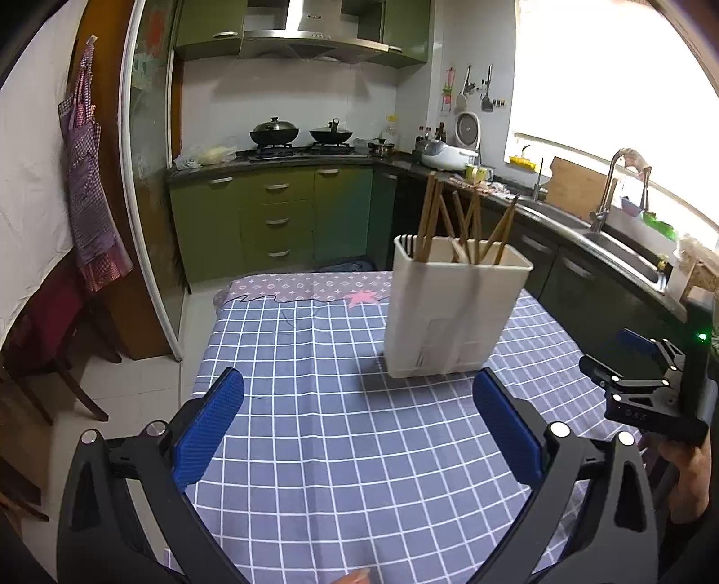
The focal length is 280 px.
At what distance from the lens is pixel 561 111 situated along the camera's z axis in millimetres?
918

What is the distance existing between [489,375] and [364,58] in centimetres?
224.3

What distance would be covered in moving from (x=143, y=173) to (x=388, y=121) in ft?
6.237

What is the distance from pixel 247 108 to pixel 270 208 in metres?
0.865

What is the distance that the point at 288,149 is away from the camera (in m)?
1.614

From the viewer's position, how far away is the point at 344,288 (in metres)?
0.483

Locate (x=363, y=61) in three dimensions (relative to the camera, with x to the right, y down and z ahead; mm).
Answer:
(51, -1890, 1654)

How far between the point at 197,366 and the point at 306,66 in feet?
7.004

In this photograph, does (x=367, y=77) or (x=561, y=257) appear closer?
(x=561, y=257)

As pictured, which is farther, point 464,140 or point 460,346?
point 464,140

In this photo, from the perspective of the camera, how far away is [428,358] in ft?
1.001

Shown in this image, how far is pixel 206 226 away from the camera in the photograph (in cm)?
142.6

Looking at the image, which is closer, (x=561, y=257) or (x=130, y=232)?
(x=561, y=257)

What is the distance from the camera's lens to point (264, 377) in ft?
1.012

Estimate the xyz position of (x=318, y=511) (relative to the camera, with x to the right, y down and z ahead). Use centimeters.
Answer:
(-3.3, 18.8, 18.3)

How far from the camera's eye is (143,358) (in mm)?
1109

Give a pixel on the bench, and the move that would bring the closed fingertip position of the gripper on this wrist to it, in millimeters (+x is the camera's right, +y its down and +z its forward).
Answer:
[313, 360], offset (-54, 47, 208)

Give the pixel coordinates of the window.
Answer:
(606, 75)

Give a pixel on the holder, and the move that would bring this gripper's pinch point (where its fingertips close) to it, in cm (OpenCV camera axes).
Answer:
[453,315], offset (9.8, -1.4, 13.8)
